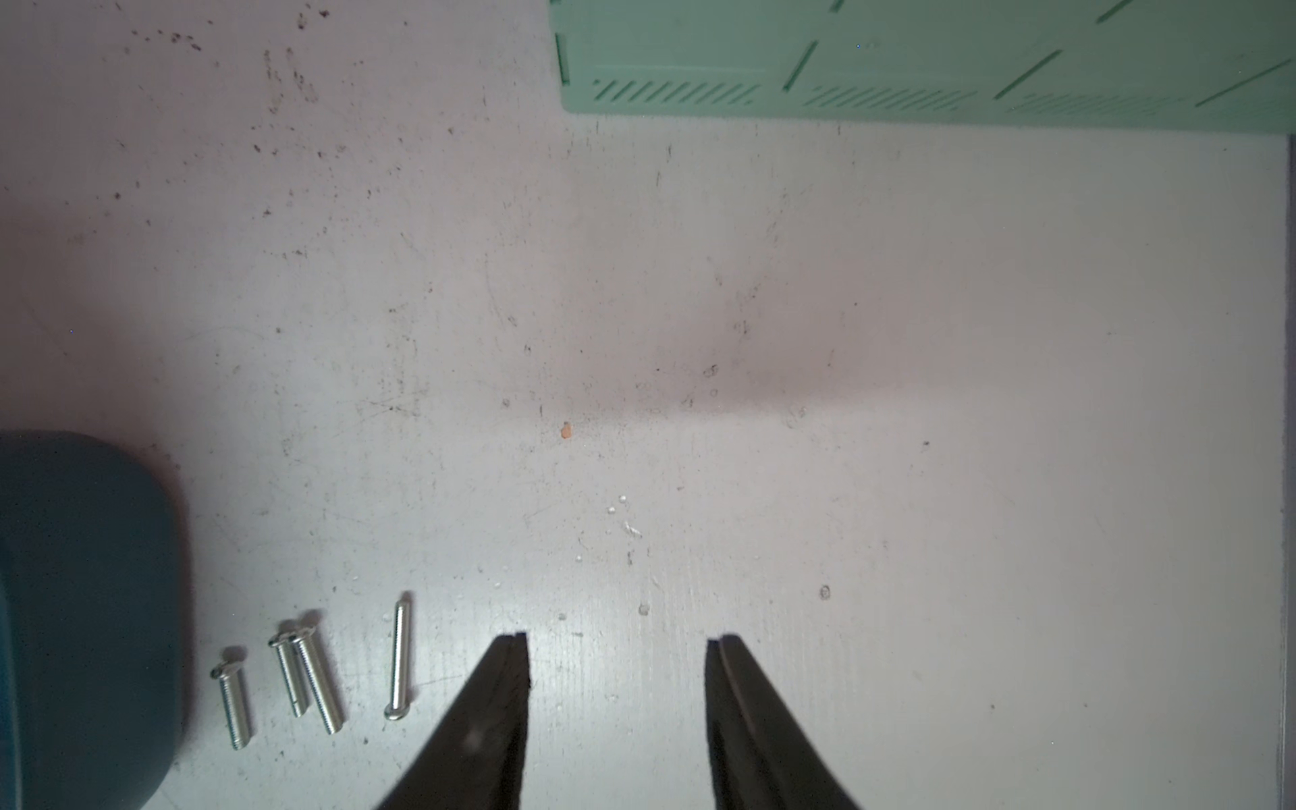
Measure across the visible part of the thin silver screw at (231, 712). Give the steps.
True span: about 3.6 cm
Endpoints: (224, 661), (237, 749)
Span in the image = sqrt((237 - 224)^2 + (749 - 661)^2) = 89 px
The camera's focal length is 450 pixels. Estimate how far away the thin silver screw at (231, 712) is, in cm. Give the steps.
Distance = focal length * true span / span in the image = 450 * 3.6 / 89 = 18.2 cm
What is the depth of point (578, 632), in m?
0.19
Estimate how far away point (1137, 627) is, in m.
0.20
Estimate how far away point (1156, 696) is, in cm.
20.5
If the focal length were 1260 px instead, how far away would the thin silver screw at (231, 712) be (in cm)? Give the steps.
Distance = focal length * true span / span in the image = 1260 * 3.6 / 89 = 51.0 cm
